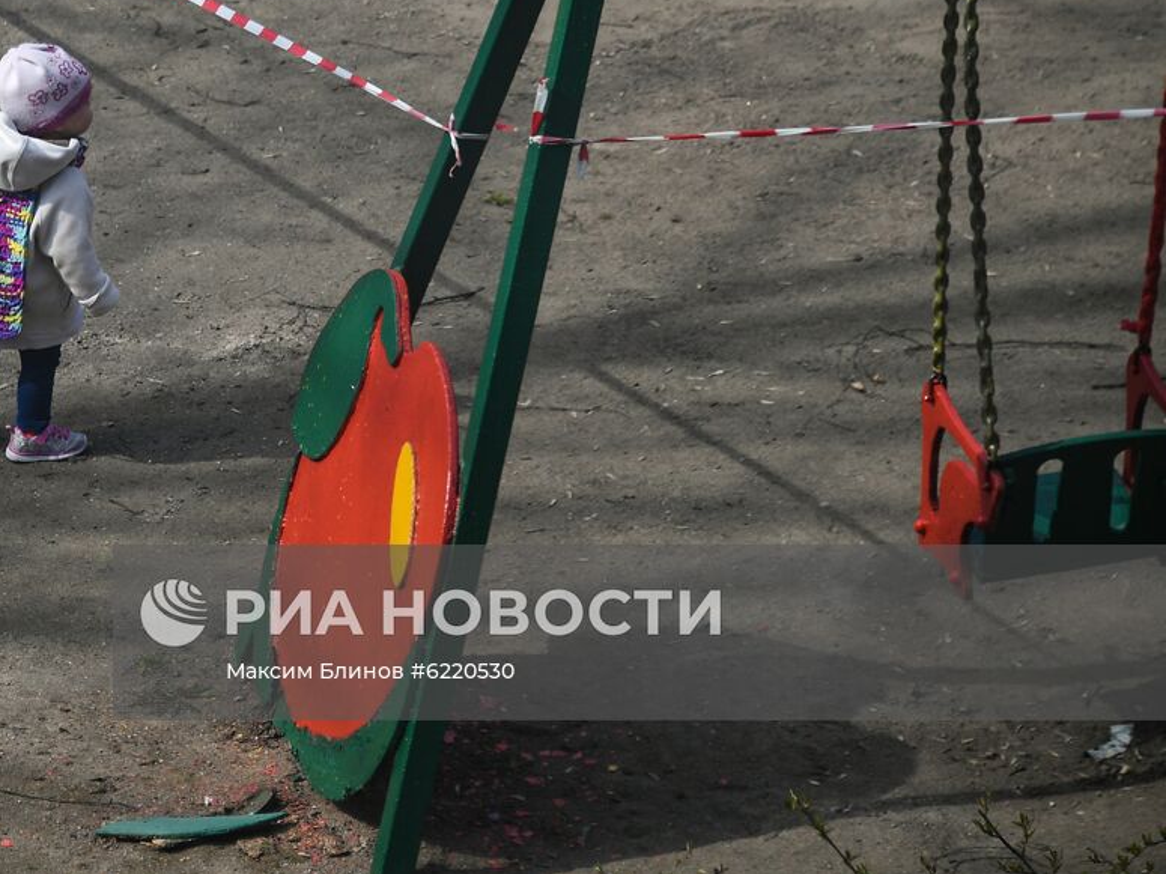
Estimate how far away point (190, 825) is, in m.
10.09
